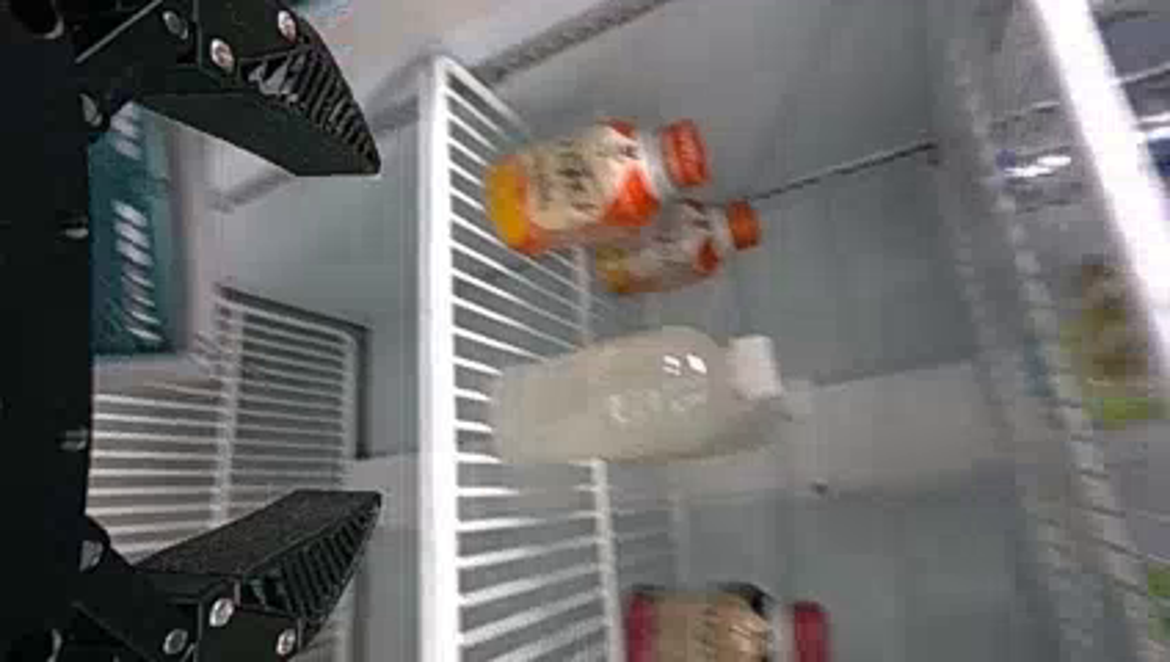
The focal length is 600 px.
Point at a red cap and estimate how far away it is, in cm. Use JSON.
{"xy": [685, 150], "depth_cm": 33.8}
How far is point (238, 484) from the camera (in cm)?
69.1
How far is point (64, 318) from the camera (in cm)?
8.1
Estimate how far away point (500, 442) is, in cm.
32.4
